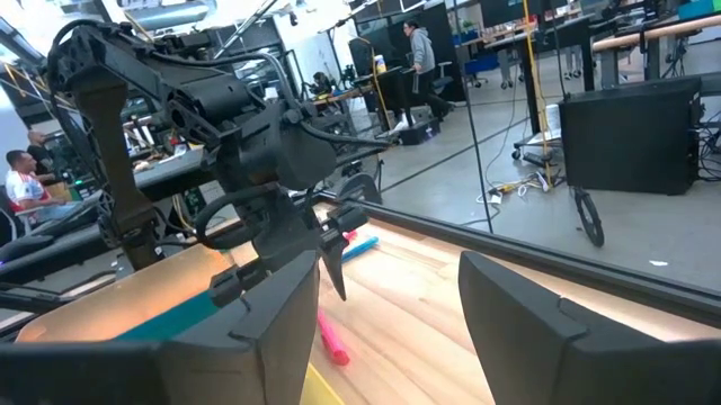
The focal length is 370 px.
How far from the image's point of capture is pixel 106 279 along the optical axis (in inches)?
30.63

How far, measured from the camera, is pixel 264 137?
31.0cm

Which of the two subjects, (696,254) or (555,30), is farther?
(555,30)

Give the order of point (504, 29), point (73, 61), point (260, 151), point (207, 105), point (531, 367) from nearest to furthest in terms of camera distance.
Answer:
point (531, 367) → point (260, 151) → point (207, 105) → point (73, 61) → point (504, 29)

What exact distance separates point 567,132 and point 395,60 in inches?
109.01

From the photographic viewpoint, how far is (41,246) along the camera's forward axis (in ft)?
2.971

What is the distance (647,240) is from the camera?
5.094 feet

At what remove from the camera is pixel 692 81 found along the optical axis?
172.8 cm

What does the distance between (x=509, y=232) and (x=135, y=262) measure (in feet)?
5.838

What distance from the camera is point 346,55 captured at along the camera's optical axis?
189.49 inches

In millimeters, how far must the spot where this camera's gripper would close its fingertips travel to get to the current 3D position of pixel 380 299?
330

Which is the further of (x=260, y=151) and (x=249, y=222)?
(x=249, y=222)

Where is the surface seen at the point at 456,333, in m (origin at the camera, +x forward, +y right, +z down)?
(0.340, 0.094, 0.121)

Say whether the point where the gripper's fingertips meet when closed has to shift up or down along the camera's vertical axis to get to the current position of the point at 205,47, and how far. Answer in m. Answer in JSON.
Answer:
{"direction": "up", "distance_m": 0.190}

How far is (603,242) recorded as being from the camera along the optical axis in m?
1.613

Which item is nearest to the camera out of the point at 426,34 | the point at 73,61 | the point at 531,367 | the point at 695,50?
the point at 531,367

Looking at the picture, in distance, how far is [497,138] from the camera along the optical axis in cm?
355.2

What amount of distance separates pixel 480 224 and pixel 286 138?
2.047 metres

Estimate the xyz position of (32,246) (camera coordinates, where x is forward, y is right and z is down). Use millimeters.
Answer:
(901, -811, 106)

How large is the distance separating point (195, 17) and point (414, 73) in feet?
10.243

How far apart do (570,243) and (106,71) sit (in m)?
1.838

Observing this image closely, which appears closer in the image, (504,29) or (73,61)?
(73,61)

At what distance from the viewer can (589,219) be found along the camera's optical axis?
1805 mm

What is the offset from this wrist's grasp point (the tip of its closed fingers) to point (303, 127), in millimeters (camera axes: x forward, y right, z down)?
(204, -56, -85)

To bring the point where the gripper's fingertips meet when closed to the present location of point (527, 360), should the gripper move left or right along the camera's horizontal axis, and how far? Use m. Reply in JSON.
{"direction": "right", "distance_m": 0.023}

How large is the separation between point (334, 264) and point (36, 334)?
0.404 metres

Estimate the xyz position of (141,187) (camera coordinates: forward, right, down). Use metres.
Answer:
(0.926, -0.551, -0.044)
